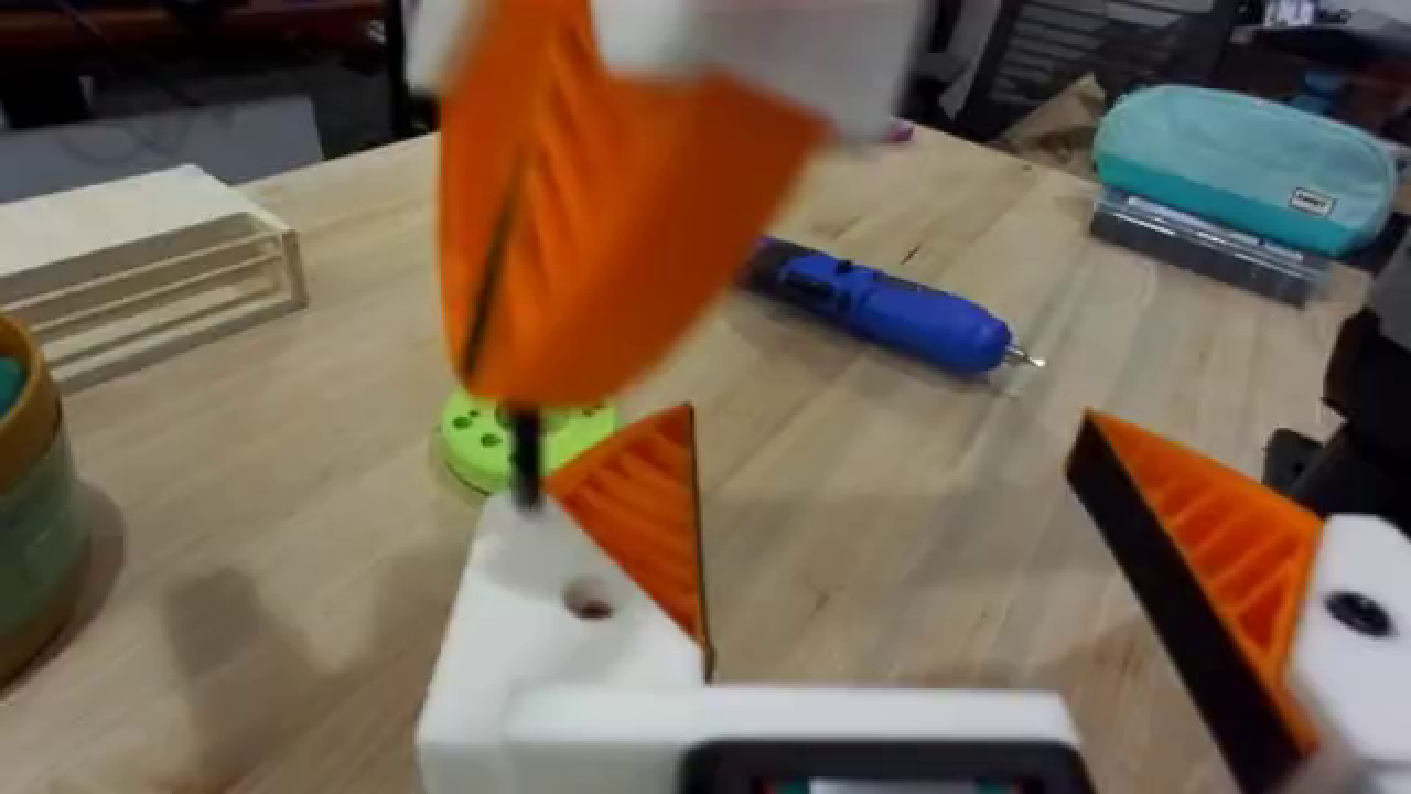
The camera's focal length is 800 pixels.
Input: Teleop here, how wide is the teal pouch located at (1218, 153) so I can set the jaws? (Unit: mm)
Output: 121 mm, roughly.
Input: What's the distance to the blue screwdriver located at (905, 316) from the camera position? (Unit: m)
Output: Somewhere near 0.514 m.
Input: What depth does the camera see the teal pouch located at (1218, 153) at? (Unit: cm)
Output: Its depth is about 72.4 cm.
